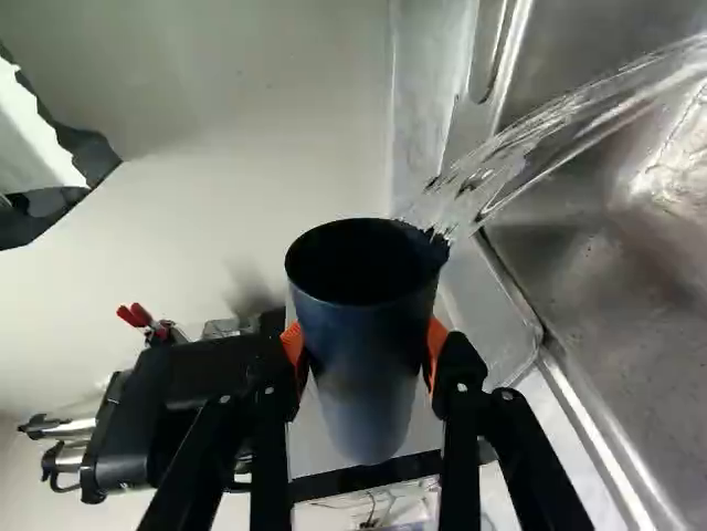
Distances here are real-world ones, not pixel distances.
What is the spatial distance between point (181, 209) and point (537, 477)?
0.595m

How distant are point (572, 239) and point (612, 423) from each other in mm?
210

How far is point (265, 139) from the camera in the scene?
423mm

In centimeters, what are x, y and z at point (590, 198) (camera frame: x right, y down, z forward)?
(30.3, -10.2, 34.4)

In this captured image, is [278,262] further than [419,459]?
Yes

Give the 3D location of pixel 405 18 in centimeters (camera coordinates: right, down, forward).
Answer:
(5.4, -32.1, 32.2)

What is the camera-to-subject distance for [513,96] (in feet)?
0.918

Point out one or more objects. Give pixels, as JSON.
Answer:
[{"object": "dark blue cup", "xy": [368, 404]}]

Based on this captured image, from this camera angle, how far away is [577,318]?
25.9 centimetres

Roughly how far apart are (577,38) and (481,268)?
254mm

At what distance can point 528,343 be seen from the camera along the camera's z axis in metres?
0.262

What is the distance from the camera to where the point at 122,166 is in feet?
1.372

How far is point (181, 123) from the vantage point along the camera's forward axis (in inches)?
15.30

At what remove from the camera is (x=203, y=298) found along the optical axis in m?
0.670

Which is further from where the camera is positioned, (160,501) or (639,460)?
(639,460)

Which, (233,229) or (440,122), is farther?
(233,229)

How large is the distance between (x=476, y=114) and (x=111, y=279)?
0.785 meters

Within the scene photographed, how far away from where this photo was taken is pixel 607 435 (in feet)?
0.686
